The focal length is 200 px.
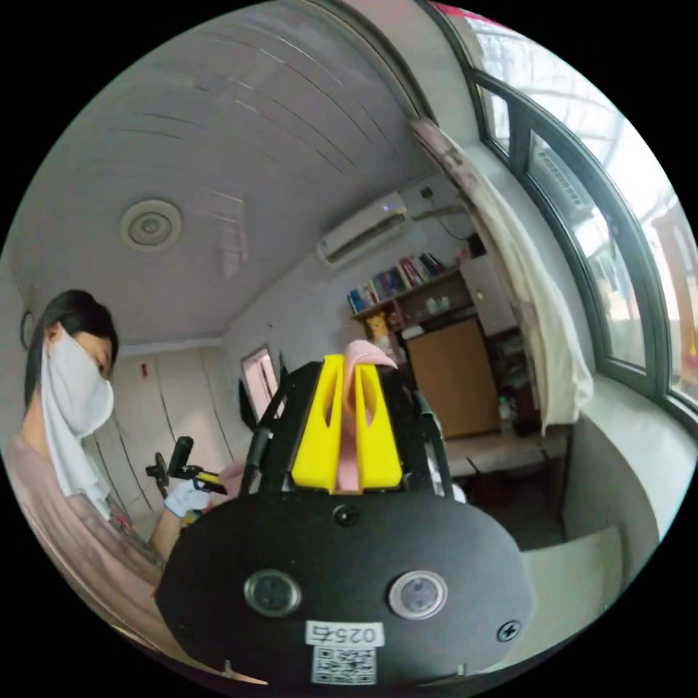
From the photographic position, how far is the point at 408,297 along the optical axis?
5.257ft

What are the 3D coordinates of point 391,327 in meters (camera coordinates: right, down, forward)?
(0.376, -0.248, 1.741)

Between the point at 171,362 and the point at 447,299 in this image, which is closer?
the point at 447,299

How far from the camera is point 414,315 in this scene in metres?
1.60

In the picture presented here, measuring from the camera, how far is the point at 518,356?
116.4cm

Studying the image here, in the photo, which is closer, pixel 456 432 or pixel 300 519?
pixel 300 519

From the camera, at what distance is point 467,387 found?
1.30 m

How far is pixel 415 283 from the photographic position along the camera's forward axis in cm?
153.3

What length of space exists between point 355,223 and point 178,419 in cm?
357.2

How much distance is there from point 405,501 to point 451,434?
1613 mm

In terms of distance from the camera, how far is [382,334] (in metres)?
1.78

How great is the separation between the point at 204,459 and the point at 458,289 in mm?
4017

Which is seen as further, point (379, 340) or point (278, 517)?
point (379, 340)

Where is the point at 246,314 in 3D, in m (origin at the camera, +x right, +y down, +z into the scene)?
(-1.635, -0.663, 2.980)

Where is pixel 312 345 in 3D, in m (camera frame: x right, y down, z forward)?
(-0.426, -0.130, 2.368)

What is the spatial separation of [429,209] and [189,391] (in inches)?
156.51

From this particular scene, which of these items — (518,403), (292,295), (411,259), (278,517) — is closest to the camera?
(278,517)

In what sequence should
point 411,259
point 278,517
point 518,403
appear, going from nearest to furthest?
point 278,517, point 518,403, point 411,259

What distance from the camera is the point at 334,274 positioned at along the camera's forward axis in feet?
6.71

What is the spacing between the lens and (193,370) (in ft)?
9.33

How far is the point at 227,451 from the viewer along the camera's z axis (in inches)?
115.17

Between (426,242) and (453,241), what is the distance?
226 millimetres

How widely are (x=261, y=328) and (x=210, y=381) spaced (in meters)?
1.42
